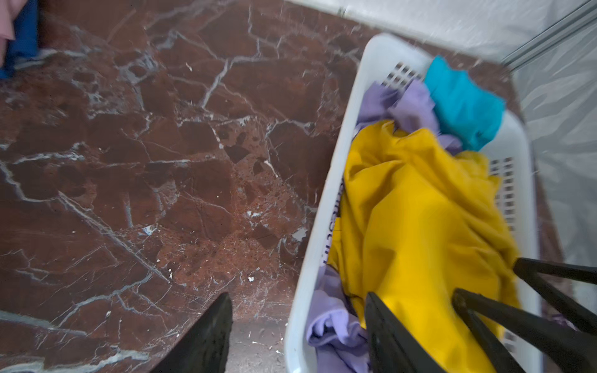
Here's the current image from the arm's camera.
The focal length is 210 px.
The picture puts point (330, 227) at a depth of 196 mm.
Between point (428, 106) and point (110, 354), the one that lies farther from the camera is point (428, 106).
A string stretched from point (352, 269) to point (110, 354) would measure 249 mm.
Out of point (259, 252) and point (515, 328), the one further from the camera is point (259, 252).
As the crow flies, point (259, 252) to point (330, 227) is 107 mm.
Point (515, 328) and point (428, 106) sit about 220 mm from each other.
